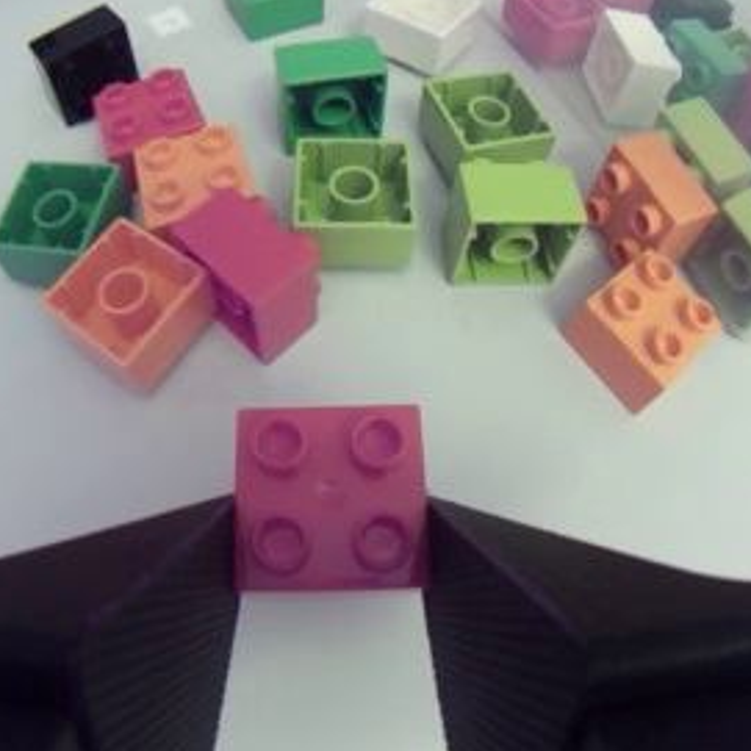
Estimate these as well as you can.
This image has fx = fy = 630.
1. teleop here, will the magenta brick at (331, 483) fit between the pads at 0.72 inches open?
no
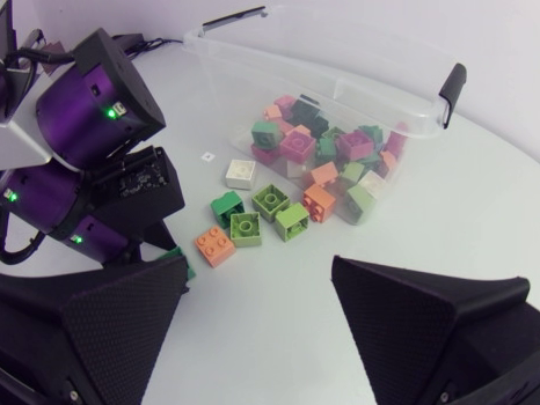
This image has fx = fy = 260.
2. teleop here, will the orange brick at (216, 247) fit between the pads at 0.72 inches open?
no
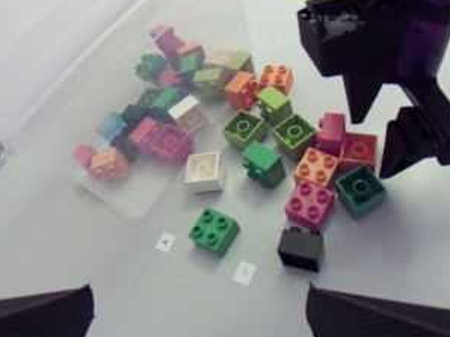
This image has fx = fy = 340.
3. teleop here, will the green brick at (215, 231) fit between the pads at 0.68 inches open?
no
